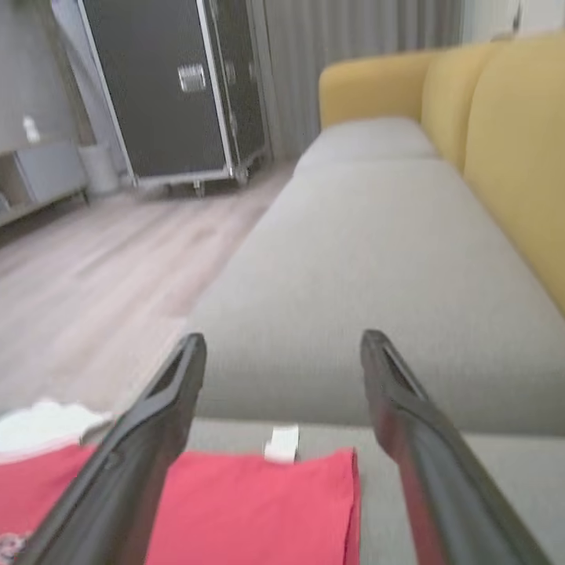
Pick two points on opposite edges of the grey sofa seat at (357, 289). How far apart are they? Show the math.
Physical size ≈ 52.1 cm
Edges: (214, 282), (551, 300)
Size in pixels = √((551 − 214)² + (300 − 282)²) = 337 px
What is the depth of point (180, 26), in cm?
205.7
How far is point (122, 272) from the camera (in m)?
1.674
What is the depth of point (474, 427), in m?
0.447
